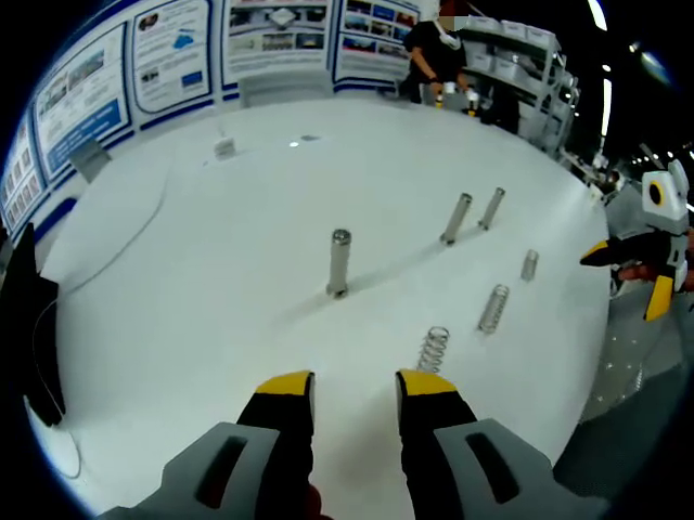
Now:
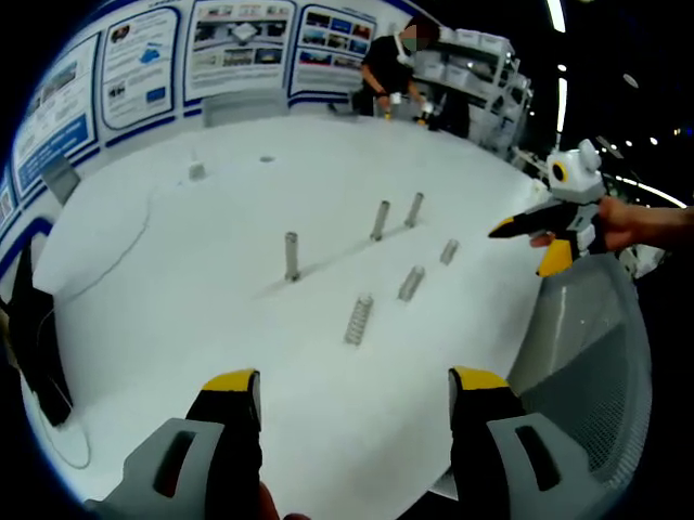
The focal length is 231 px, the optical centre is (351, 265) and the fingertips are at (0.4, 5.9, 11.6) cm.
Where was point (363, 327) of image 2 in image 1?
[438, 368]
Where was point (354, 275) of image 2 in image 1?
[419, 293]
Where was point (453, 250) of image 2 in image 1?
[534, 264]
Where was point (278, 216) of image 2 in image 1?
[323, 209]
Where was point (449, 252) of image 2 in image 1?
[530, 267]
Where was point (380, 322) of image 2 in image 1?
[455, 364]
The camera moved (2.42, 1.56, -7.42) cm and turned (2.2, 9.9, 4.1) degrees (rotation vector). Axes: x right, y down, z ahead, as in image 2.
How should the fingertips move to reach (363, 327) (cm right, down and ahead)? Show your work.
In image 1: (438, 368)
Lens distortion: too large to triangulate
Depth by eye ≈ 21.5 cm
Right of the camera ≈ 1.2 cm
Down from the camera ≈ 5.9 cm
Offset = (right, down, depth) - fingertips = (1.2, 5.9, 21.5) - (0.4, 5.9, 11.6) = (0.8, 0.0, 9.9) cm
Between the fingers? no
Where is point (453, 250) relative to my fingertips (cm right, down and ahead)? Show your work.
In image 1: (534, 264)
Lens distortion: too large to triangulate
Depth by eye ≈ 31.5 cm
Right of the camera ≈ 15.1 cm
Down from the camera ≈ -2.1 cm
Offset = (right, down, depth) - fingertips = (15.1, -2.1, 31.5) - (0.4, 5.9, 11.6) = (14.7, -8.0, 19.9) cm
Between the fingers? no
